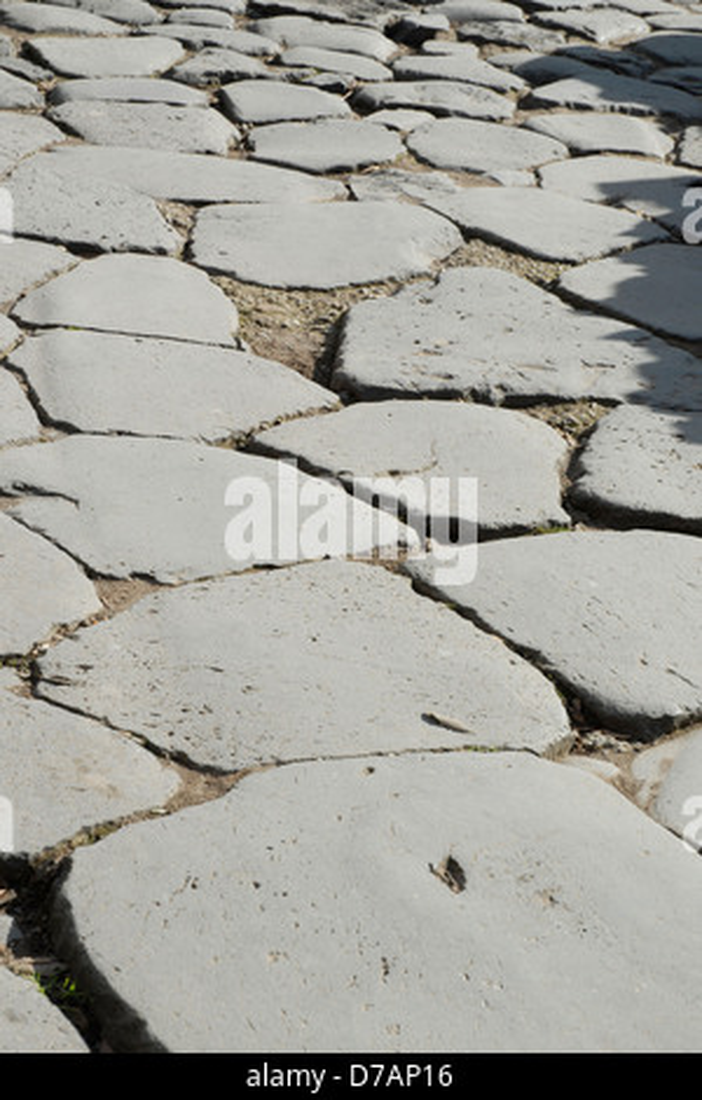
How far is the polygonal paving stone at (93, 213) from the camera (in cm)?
338.1
